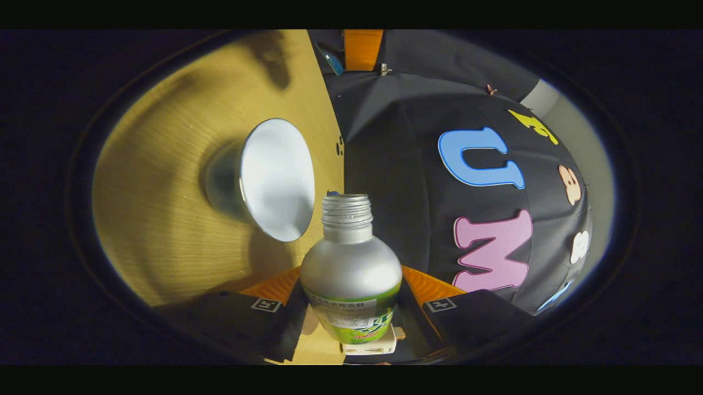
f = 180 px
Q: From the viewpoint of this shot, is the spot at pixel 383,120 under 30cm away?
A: No.
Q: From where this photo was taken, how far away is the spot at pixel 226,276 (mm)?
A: 95
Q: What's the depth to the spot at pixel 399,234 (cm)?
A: 54.2
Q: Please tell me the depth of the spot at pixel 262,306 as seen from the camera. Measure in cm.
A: 7.2
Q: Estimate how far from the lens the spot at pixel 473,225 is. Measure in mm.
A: 441
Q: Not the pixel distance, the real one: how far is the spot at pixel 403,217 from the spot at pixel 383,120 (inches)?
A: 17.7
